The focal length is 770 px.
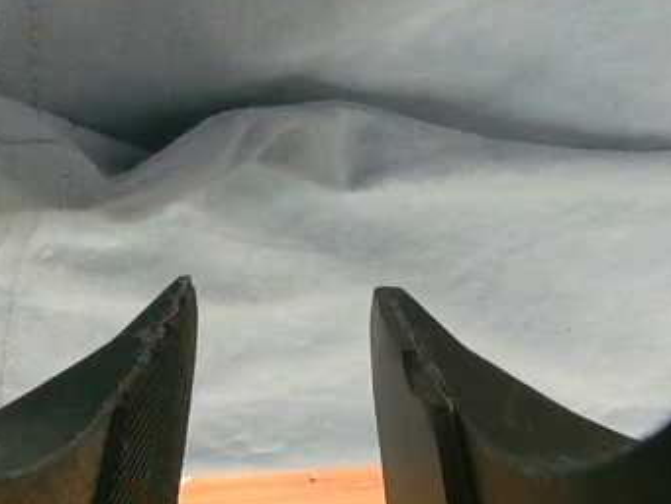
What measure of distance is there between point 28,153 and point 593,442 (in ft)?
0.34

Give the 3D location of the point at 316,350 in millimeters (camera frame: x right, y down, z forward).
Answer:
(-5, 27, 220)

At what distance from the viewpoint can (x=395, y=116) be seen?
0.543ft

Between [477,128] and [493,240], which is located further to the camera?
[493,240]

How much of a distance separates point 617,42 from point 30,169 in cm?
12.6

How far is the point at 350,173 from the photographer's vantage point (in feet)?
0.56

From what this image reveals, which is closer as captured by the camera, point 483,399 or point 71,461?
point 71,461

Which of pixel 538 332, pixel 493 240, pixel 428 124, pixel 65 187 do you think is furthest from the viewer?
pixel 538 332

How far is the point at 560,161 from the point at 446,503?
0.13 m

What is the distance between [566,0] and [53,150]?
0.350 feet

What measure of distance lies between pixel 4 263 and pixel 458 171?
4.10 inches

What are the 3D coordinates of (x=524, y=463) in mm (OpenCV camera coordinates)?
(15, 17, 63)

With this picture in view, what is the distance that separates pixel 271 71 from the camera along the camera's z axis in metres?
0.15

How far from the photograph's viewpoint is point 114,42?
0.450 feet

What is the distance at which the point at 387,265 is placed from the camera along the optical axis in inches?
7.90

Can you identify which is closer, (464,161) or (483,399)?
(483,399)

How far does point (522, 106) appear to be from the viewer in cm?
17.6

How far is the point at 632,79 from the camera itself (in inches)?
7.02

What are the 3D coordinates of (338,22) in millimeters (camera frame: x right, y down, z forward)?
(1, -44, 146)

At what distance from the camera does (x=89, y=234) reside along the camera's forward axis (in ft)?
0.55

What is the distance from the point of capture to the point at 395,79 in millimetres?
161

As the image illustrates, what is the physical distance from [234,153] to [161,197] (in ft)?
0.06

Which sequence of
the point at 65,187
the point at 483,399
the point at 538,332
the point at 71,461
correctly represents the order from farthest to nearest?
1. the point at 538,332
2. the point at 65,187
3. the point at 483,399
4. the point at 71,461
